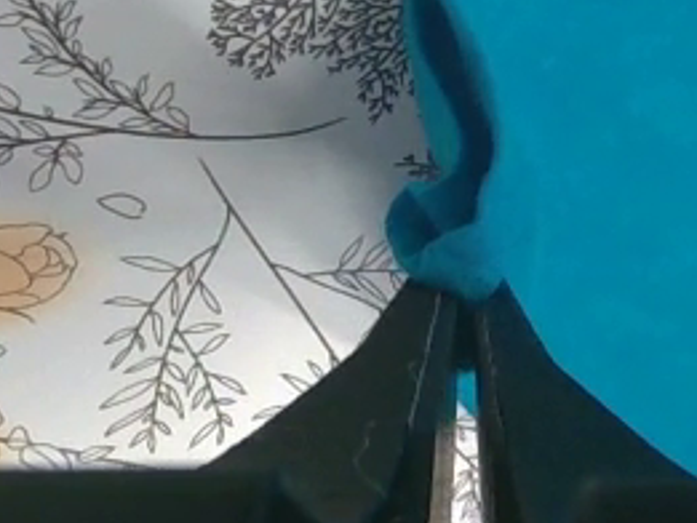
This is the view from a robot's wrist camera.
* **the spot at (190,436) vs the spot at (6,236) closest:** The spot at (6,236).
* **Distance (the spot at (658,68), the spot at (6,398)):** 0.12 m.
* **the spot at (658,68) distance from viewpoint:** 0.17 m.
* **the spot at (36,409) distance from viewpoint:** 0.18 m.
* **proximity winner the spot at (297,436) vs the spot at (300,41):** The spot at (297,436).
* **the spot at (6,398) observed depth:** 0.18 m.
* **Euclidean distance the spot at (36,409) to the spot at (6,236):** 0.04 m.
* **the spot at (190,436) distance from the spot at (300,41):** 0.08 m.
